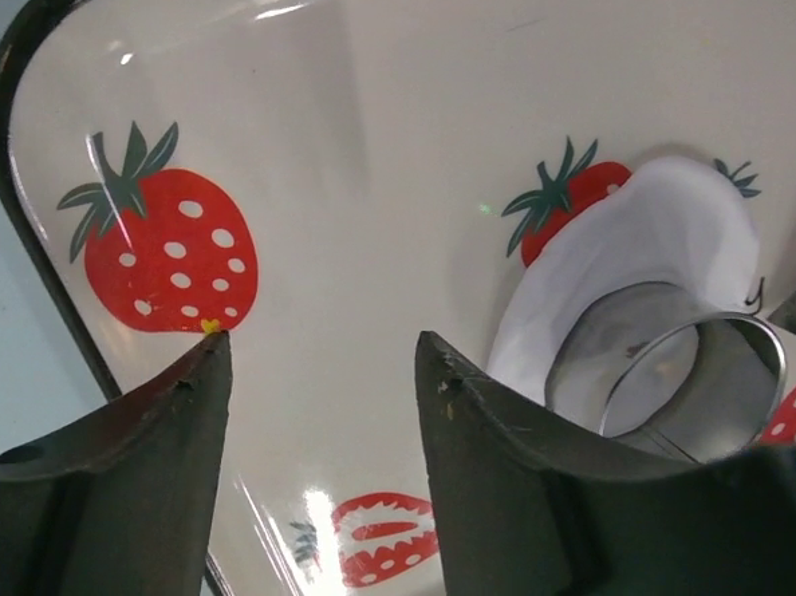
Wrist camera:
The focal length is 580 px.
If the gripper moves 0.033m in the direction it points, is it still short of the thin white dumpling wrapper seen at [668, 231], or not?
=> yes
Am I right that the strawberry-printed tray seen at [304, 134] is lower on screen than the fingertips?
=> no
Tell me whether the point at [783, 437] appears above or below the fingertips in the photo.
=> below
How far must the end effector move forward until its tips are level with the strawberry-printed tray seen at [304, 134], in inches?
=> 2.1in
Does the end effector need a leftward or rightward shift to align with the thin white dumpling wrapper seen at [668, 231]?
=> right
